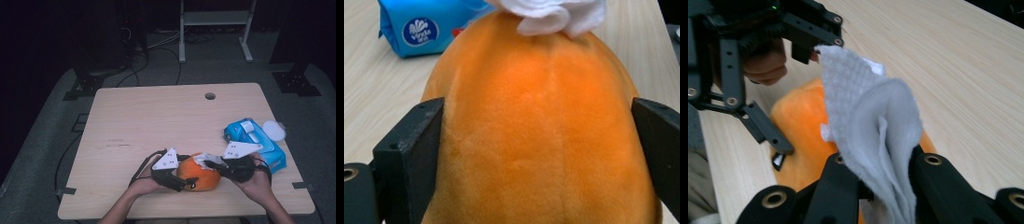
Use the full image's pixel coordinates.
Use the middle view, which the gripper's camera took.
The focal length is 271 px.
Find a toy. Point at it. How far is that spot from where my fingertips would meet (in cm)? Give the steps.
Where the fingertips would meet: pixel (537, 115), depth ≈ 11.4 cm
Toy: pixel (537, 135), depth ≈ 6.8 cm
Forward = object depth - fingertip depth = 6.8 - 11.4 = -4.6 cm
Right of the fingertips ≈ -0.4 cm
Down from the fingertips ≈ 0.2 cm
Distance = √(forward² + right² + down²) = √((-4.6)² + (-0.4)² + 0.2²) = 4.6 cm
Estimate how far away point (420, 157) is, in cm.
7.0
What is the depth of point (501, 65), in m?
0.075
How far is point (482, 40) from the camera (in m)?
0.084
